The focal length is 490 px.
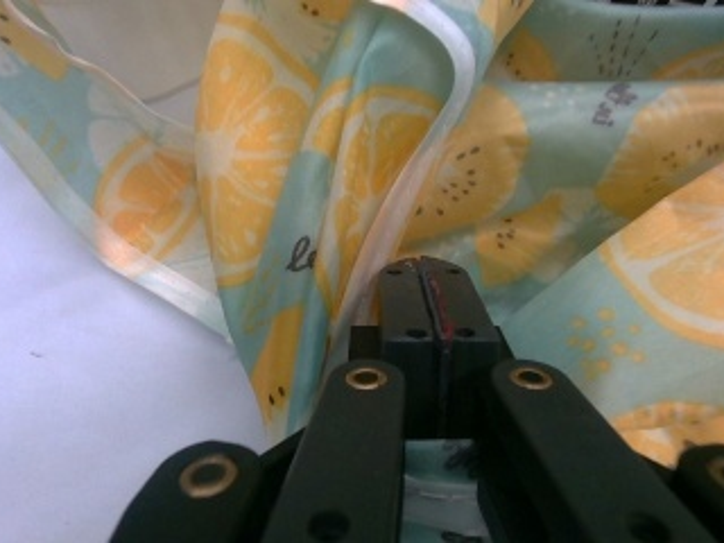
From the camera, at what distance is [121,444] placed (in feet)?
0.353

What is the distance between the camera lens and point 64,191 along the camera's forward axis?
104 millimetres

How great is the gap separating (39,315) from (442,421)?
0.103 meters

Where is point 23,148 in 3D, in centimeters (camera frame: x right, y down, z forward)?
(-6.7, -2.4, 9.7)

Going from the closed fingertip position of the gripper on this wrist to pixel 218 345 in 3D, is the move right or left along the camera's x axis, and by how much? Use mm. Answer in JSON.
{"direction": "left", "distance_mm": 47}

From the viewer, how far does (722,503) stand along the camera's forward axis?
0.051 m

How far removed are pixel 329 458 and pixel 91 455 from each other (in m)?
0.080

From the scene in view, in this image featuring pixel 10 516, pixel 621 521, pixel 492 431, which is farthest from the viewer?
pixel 10 516

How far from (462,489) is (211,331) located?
0.235 ft

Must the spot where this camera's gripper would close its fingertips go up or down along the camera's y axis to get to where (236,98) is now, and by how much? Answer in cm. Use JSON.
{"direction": "up", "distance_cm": 3.6}

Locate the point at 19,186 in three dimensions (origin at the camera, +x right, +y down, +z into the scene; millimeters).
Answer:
(-94, -23, 135)

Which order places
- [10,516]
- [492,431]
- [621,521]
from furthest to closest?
[10,516]
[492,431]
[621,521]

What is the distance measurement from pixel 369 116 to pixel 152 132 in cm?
5.9

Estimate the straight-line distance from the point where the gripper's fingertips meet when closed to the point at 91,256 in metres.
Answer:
0.084

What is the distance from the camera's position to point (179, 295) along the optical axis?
120 mm

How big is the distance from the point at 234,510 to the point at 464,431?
37mm

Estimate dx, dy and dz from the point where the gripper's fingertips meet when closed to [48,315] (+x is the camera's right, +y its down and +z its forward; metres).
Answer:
(-0.089, 0.004, 0.007)

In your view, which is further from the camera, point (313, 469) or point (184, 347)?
point (184, 347)

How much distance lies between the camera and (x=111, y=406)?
111 millimetres

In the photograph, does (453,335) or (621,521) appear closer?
(621,521)

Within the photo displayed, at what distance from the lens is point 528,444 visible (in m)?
0.056

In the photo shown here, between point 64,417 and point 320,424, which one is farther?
point 64,417

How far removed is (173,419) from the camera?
0.110 m

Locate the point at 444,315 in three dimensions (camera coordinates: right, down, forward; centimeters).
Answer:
(1.3, 0.7, 7.6)

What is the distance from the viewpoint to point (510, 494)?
0.064 meters

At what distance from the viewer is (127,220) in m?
0.114

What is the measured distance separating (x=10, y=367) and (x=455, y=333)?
105mm
